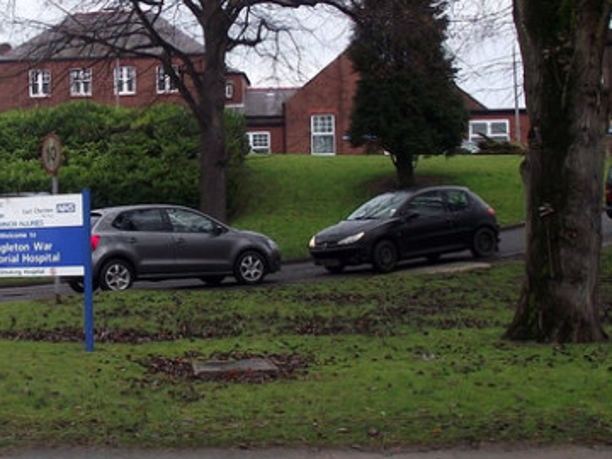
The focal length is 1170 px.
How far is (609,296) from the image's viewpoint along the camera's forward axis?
669 inches

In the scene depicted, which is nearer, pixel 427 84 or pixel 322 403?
pixel 322 403

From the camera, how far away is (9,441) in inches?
330

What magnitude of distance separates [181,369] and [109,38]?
59.6ft

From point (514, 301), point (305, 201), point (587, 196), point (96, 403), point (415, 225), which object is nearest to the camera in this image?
point (96, 403)

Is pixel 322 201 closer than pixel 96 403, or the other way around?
pixel 96 403

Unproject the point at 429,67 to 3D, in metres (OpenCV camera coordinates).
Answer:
(3.59, -4.85, 35.77)

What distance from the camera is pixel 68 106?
38.6 m

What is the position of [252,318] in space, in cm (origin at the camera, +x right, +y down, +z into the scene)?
(-71, 115, 1523)

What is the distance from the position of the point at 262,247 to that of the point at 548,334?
33.1ft

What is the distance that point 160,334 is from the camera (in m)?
13.9

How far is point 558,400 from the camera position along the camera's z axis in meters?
9.63

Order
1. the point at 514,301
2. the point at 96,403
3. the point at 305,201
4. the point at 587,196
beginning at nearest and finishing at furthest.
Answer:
the point at 96,403 < the point at 587,196 < the point at 514,301 < the point at 305,201

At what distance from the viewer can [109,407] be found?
30.5 ft

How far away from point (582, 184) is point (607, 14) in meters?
1.75

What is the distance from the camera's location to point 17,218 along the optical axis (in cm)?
1229

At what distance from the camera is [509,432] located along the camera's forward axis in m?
8.78

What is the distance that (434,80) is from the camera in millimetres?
37066

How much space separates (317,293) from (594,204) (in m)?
6.60

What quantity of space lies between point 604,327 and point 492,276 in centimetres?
667

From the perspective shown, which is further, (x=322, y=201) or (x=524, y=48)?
(x=322, y=201)

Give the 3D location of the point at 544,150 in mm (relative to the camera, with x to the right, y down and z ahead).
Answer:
(2417, -827, 12650)

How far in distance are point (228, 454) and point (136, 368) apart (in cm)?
320
